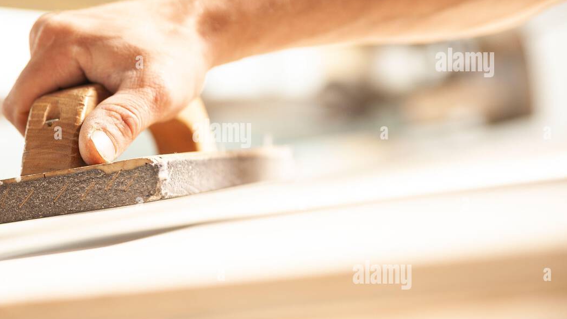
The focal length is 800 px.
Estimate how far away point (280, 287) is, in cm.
28.0
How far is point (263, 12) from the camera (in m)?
0.451
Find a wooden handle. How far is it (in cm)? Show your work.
Location: (70, 117)
Edge pixels: (26, 132), (207, 126)
Apparent span = sqrt((207 - 26)^2 + (132 - 126)^2) = 181 px
Actual span ≈ 9.7 cm
Distance from the camera = focal length * actual span / apparent span = 800 * 9.7 / 181 = 42.9 cm
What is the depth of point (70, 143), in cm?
41.3
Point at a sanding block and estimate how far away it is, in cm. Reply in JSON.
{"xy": [102, 183], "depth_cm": 38.7}
